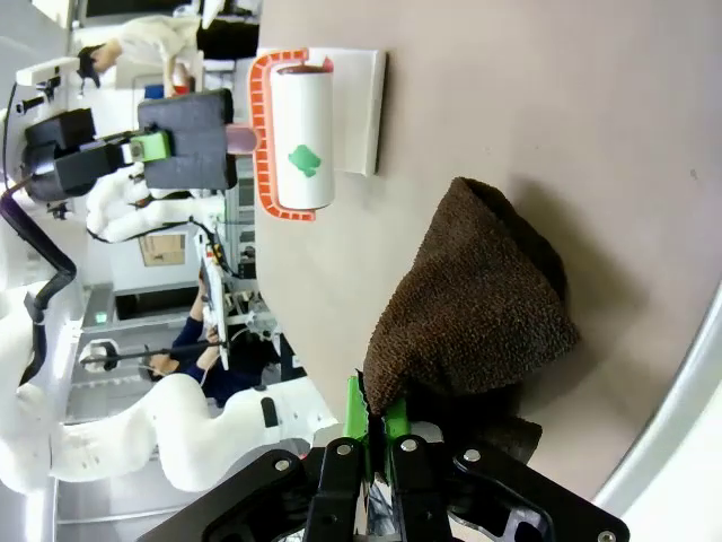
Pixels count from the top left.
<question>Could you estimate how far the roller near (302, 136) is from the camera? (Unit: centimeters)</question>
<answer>29.2 cm</answer>
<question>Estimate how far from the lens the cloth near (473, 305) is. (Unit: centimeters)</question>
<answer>13.5 cm</answer>
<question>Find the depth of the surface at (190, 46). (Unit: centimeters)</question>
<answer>155.9 cm</answer>
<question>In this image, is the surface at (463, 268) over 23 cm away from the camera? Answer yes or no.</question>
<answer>no</answer>
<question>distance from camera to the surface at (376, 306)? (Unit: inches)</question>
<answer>14.8 in</answer>
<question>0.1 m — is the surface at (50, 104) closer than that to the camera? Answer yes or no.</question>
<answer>no</answer>
